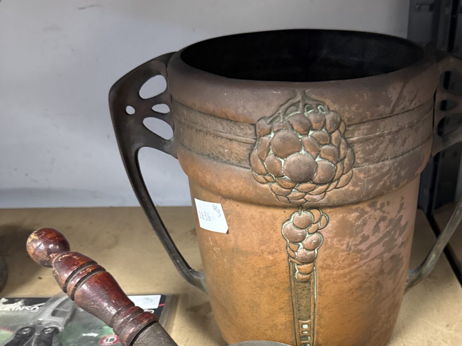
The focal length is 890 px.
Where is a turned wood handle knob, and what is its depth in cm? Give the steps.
Position in the image: (88, 285)
Edges: (30, 234), (140, 331)
Span in the image = √((140 − 30)² + (331 − 234)²) = 147 px
Physical span ≈ 11.6 cm
Depth = focal length × physical span / span in the image = 890 × 11.6 / 147 = 70.2 cm
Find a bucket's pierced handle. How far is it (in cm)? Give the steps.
Position in the image: (140, 138)
Edges: (132, 70), (188, 281)
Span in the image = √((188 − 132)² + (281 − 70)²) = 218 px
Physical span ≈ 18.2 cm
Depth = focal length × physical span / span in the image = 890 × 18.2 / 218 = 74.3 cm
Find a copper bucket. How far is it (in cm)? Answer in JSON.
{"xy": [306, 173], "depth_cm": 63.3}
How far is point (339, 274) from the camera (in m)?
0.69
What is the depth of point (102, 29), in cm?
92.3
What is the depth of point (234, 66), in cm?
77.2
